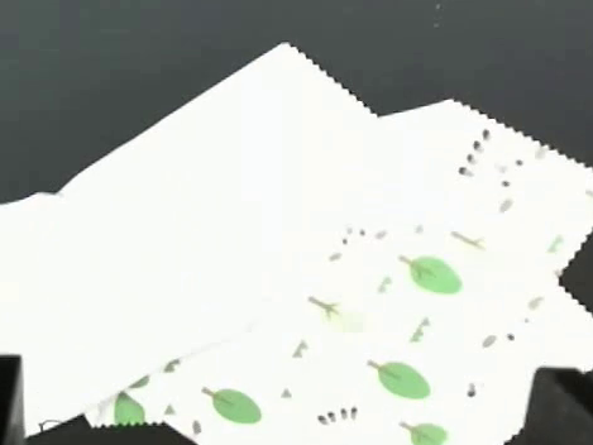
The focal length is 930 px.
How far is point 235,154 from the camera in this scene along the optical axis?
1.089 feet

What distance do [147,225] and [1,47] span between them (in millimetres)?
83

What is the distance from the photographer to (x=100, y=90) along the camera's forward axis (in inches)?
12.96

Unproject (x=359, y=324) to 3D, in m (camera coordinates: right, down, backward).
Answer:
(0.022, 0.037, -0.343)

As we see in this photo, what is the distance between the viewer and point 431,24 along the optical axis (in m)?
0.33

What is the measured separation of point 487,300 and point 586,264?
0.03 meters

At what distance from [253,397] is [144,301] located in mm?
54

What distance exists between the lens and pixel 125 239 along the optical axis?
0.34 meters

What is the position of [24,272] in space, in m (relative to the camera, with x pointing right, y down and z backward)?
(-0.101, 0.018, -0.336)

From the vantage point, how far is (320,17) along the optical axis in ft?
1.08

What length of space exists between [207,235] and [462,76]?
100mm

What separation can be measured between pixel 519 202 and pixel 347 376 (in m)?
0.08

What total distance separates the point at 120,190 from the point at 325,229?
2.92 inches

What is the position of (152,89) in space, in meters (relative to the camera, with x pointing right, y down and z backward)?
(-0.051, -0.047, -0.330)

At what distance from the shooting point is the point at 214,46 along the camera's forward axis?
0.33 meters

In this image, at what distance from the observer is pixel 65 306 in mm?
337

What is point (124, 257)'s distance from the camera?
336 millimetres

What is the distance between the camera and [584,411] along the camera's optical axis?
0.15m
